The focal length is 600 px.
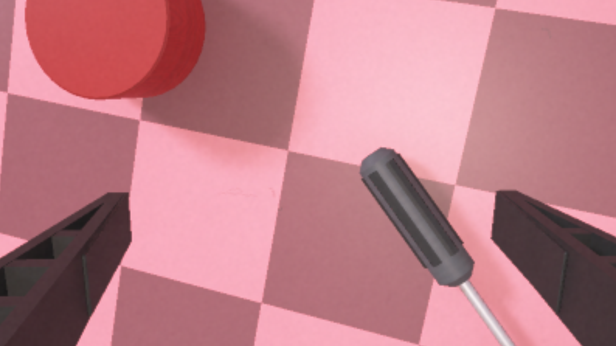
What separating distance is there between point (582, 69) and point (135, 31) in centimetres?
14.1

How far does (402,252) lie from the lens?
21.1cm

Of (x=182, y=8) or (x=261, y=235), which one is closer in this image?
(x=182, y=8)

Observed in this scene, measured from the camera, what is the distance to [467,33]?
0.197 metres

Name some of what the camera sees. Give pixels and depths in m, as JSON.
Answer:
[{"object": "cylinder", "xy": [114, 19], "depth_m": 0.186}, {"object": "screwdriver", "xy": [444, 256], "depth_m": 0.194}]

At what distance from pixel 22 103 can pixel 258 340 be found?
0.132 m

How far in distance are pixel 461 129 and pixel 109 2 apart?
121 millimetres

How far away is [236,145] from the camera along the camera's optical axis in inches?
8.56

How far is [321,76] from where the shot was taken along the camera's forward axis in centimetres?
20.8

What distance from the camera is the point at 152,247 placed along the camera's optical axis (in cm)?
23.0

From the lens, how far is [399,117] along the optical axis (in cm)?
20.5

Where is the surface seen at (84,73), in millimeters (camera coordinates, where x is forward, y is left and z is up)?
(190, 73, 32)

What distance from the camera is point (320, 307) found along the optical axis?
22.0cm

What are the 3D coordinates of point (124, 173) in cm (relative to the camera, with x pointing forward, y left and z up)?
(22.8, 7.1, 0.0)

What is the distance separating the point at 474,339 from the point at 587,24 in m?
0.110

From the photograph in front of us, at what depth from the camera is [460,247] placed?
19.7 centimetres
